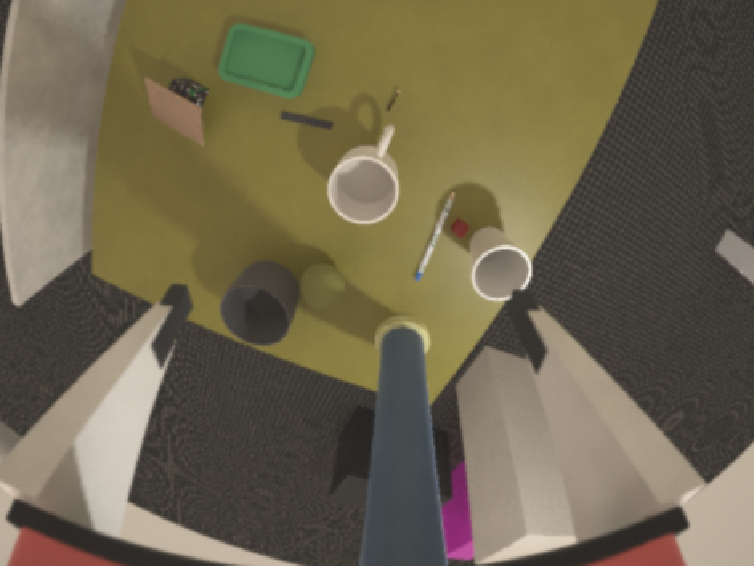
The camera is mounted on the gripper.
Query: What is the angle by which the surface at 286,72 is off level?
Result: 0 deg
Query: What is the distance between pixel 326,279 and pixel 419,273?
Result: 14 cm
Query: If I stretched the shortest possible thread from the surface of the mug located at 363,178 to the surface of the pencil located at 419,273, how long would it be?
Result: 7 cm
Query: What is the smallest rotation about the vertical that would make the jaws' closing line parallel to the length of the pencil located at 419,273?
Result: 75 deg
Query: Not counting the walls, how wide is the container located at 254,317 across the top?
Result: 10 cm
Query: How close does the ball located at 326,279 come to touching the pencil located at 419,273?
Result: 10 cm
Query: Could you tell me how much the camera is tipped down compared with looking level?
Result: 59 deg
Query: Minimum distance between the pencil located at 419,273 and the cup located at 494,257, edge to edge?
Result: 5 cm
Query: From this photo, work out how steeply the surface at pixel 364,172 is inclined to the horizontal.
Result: 0 deg
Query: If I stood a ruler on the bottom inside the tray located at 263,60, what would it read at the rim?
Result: 1 cm
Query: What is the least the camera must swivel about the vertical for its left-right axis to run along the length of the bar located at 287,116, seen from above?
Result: 15 deg
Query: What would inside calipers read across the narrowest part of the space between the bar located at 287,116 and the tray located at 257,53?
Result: 2 cm
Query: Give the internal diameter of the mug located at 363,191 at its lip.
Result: 8 cm
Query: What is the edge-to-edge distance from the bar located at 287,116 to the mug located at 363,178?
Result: 4 cm
